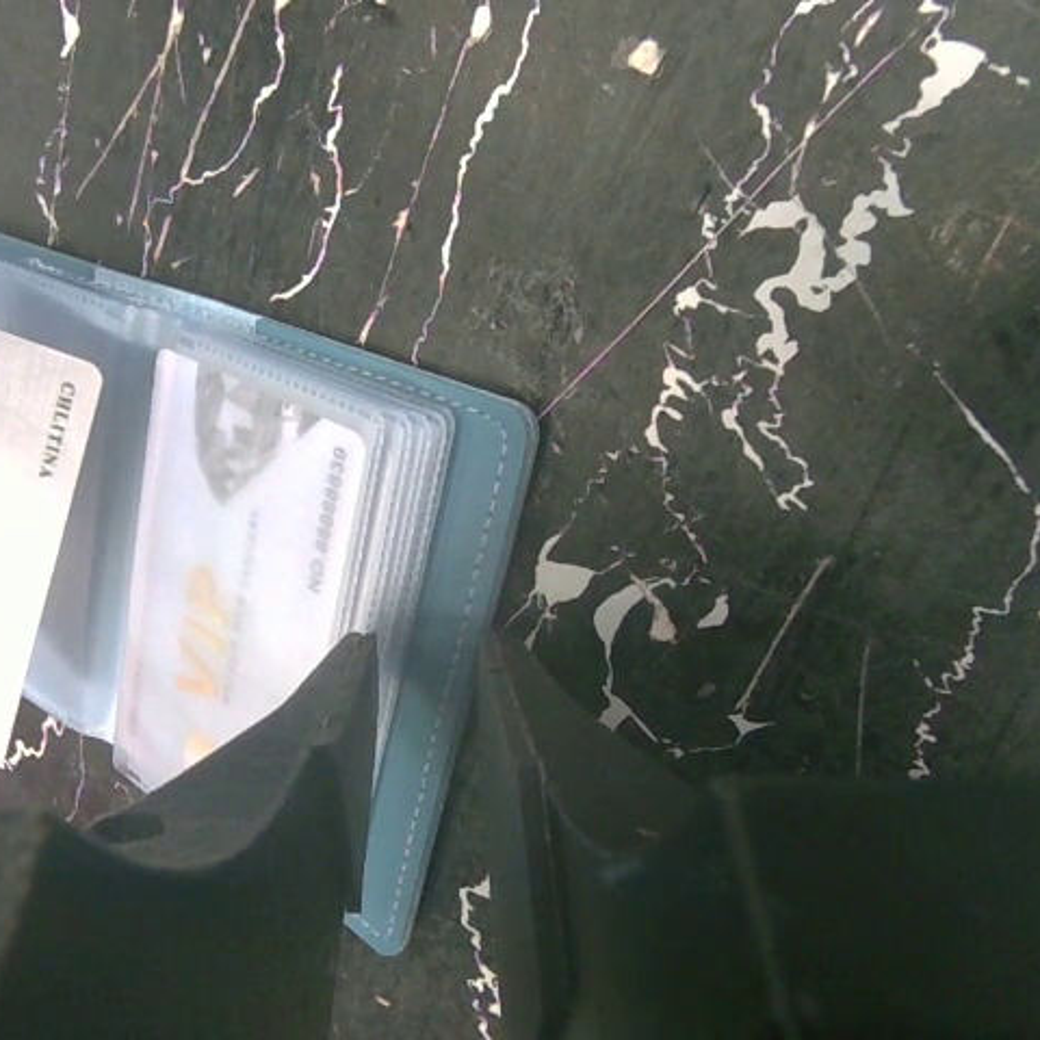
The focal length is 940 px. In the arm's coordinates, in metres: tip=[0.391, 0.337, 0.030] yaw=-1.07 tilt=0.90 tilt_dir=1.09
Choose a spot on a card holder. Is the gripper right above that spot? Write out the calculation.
Card holder: at (70, 304)
Spot straight below the gripper: (422, 628)
Offset right in the image ≈ -0.081 m
Offset up in the image ≈ 0.056 m
Image right, in the arm's axes = (cos(yaw), sin(yaw)) = (cos(-1.07), sin(-1.07)) = (0.480, -0.877)
Image up, in the arm's axes = (-sin(yaw), cos(yaw)) = (0.877, 0.480)
Move = offset right * image right + offset up * image up = -0.081 * (0.480, -0.877) + 0.056 * (0.877, 0.480) = (0.010, 0.098) m
New position = tip + move = (0.391, 0.337) + (0.010, 0.098) = (0.401, 0.435) m
Distance to move = sqrt(0.010^2 + 0.098^2) = 0.099 m
Lined up (within 0.02 m)? 0.099 >= 0.02, so no
